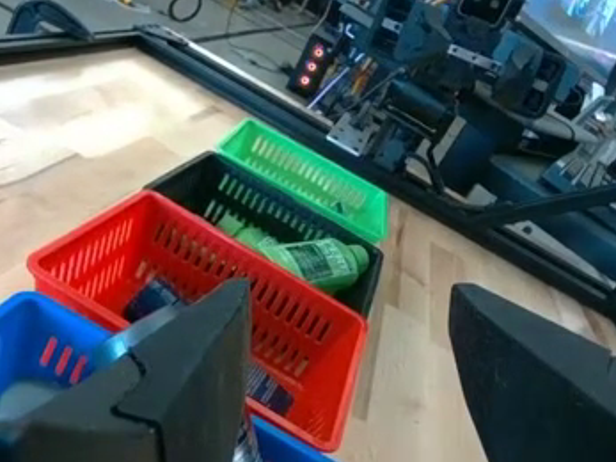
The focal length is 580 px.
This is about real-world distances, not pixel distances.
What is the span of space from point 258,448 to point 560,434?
0.590 ft

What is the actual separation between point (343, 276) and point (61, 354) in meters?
0.183

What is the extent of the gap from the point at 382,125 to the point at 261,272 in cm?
45.5

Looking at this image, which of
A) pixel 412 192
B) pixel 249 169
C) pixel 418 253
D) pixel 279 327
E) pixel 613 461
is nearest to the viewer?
pixel 613 461

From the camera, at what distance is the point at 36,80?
19.93 inches

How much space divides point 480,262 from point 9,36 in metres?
0.546

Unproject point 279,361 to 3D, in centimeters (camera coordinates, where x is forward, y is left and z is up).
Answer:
(33.6, 1.7, -7.5)

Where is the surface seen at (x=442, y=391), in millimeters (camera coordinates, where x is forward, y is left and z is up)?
(432, -100, -119)

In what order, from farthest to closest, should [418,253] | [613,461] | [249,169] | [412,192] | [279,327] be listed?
[412,192], [418,253], [249,169], [279,327], [613,461]

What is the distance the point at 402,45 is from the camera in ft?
2.302

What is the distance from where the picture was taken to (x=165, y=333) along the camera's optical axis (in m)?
0.081

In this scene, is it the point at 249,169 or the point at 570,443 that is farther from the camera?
the point at 249,169

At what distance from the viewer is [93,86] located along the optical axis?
1.796ft

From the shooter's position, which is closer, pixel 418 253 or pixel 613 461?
pixel 613 461

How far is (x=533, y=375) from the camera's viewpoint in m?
0.077

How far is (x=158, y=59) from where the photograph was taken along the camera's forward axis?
0.700 meters

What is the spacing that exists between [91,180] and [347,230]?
0.194m

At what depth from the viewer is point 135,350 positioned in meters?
0.076

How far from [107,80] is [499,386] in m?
0.563

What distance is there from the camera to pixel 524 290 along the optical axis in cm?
66.1

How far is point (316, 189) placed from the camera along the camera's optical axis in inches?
20.20

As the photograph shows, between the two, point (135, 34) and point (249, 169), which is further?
point (135, 34)

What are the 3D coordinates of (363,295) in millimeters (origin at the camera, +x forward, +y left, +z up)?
(369, -35, -41)
